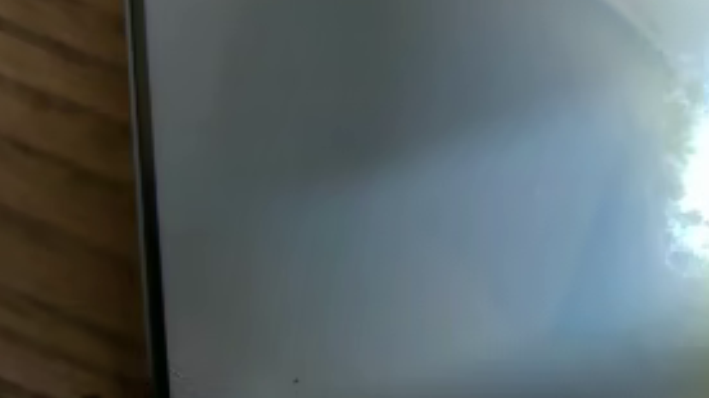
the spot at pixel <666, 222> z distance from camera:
3 inches
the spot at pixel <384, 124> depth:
3 inches
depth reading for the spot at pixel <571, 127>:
3 inches
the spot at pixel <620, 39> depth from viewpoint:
3 inches
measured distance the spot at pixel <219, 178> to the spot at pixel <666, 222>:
2 inches
